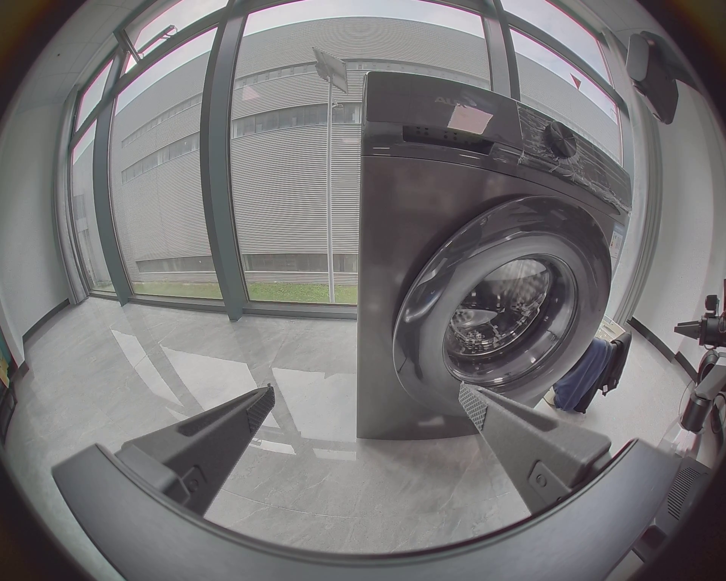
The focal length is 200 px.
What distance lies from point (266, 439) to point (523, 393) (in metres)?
0.75

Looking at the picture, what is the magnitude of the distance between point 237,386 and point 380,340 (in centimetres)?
70.9

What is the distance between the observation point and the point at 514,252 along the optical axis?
237 mm

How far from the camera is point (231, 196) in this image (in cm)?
90.7

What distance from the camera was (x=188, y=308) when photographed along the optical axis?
1151mm

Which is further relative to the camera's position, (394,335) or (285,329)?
(285,329)

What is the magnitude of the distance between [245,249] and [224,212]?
244 millimetres

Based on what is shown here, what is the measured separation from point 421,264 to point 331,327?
880 mm

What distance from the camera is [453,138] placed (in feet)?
0.63

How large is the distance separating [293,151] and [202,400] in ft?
3.89

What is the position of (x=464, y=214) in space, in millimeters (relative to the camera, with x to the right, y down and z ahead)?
(138, -102, 238)

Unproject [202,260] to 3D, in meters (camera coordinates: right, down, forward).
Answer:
(-1.046, -0.197, 1.061)

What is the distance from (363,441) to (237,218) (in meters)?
1.21

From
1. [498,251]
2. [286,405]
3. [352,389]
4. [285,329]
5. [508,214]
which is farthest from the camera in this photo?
[285,329]

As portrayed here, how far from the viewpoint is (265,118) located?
735 mm

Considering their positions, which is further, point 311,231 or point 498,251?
point 311,231

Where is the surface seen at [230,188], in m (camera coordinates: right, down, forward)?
(-0.728, -0.563, 0.884)

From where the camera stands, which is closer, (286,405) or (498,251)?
(498,251)

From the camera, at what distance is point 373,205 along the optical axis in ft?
0.80

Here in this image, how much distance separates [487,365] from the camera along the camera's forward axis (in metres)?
0.41

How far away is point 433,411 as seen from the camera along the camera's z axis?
43.4cm

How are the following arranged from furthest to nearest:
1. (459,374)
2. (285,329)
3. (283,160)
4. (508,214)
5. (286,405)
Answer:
(285,329) → (283,160) → (286,405) → (459,374) → (508,214)

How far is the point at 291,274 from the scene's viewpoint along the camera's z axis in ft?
3.64
